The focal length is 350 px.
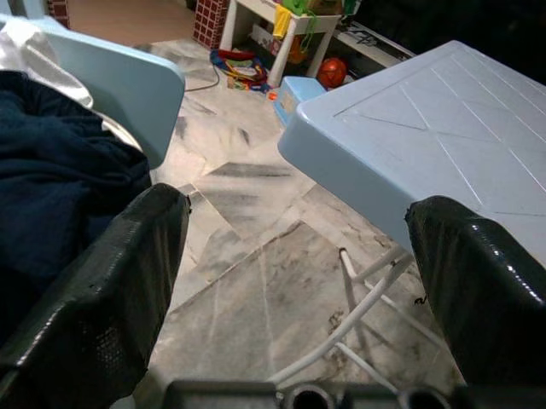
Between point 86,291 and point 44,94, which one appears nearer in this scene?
point 86,291

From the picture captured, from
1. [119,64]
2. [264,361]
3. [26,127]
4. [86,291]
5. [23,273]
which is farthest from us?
[264,361]

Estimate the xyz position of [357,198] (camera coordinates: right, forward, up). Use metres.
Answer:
(0.061, 0.249, 0.002)

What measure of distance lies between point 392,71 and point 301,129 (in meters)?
0.215

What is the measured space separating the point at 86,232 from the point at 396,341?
0.996 meters

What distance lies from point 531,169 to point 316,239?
907mm

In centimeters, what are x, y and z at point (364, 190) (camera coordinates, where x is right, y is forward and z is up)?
(6.4, 24.3, 0.7)

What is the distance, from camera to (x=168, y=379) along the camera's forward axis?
76.1 centimetres

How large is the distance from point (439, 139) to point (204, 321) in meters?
0.751

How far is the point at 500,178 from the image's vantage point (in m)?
0.287

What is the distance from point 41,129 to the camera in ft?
0.844

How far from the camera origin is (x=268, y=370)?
0.845m

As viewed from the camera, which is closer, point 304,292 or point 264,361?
point 264,361

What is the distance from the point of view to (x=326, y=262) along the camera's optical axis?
45.49 inches

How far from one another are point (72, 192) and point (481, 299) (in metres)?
0.252

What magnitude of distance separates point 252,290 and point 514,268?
0.961 m

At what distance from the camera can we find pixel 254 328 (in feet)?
2.987

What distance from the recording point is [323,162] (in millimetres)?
254

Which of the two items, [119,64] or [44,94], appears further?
[119,64]

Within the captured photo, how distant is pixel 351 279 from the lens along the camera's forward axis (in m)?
1.072

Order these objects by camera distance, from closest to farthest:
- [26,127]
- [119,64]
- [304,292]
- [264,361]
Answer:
[26,127] < [119,64] < [264,361] < [304,292]

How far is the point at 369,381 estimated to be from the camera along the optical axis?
0.901 m

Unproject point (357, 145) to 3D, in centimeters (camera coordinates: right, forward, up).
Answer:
(6.0, 24.5, 3.9)
